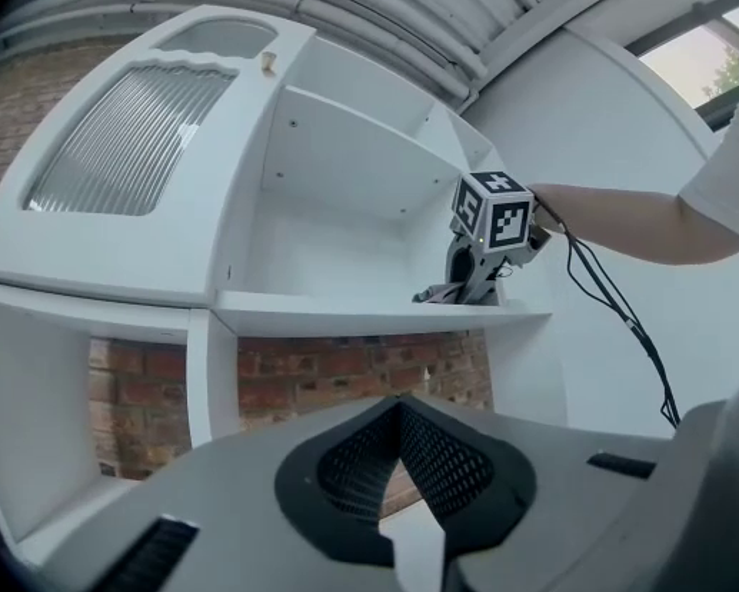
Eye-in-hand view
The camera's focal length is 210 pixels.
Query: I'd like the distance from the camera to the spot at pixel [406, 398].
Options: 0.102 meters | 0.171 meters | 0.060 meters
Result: 0.102 meters
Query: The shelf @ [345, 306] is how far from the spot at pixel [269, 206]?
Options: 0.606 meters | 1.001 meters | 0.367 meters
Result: 0.367 meters
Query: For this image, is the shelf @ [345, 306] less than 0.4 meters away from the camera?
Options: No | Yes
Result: Yes
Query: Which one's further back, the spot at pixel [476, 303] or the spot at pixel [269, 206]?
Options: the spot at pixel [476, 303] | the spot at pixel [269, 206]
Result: the spot at pixel [269, 206]
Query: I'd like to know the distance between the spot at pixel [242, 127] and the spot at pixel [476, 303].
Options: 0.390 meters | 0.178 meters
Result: 0.390 meters
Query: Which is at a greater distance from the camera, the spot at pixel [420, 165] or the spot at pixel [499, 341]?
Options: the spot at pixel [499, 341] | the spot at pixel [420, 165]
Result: the spot at pixel [499, 341]
